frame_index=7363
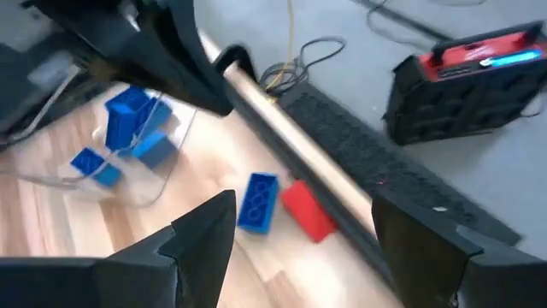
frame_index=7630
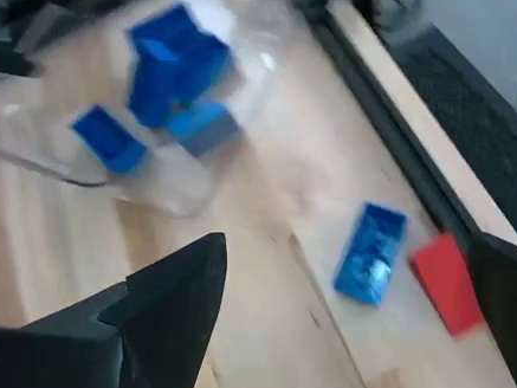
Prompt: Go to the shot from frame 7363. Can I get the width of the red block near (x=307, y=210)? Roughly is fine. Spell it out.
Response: thirty-one millimetres

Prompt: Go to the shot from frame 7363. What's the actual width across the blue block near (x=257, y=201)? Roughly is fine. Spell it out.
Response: thirty-six millimetres

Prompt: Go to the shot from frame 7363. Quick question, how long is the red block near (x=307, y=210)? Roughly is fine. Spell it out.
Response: sixty-five millimetres

